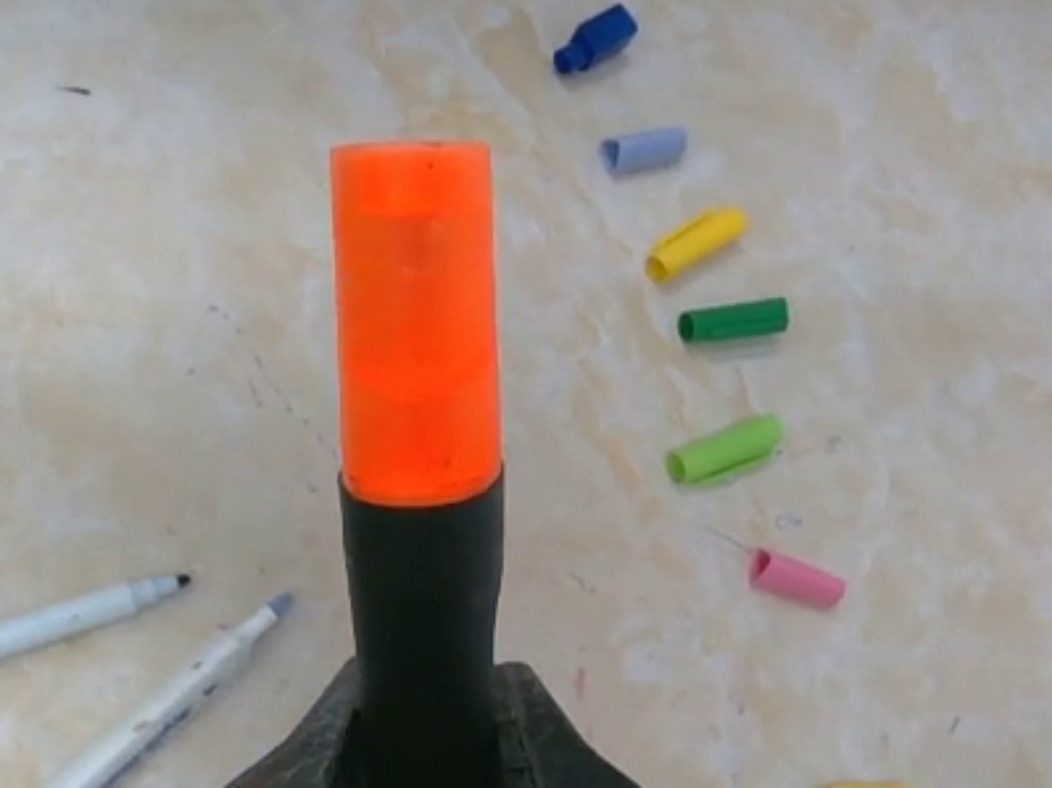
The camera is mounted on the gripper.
**Question:** how long the orange cap @ x=412, y=204 in real life
In cm, please. Return JSON.
**Answer:** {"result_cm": 3.2}

**Question:** width of the orange cap @ x=412, y=204 (cm)? Return JSON.
**Answer:** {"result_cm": 1.5}

**Question:** the depth at the orange cap @ x=412, y=204 (cm)? Return JSON.
**Answer:** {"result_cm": 9.0}

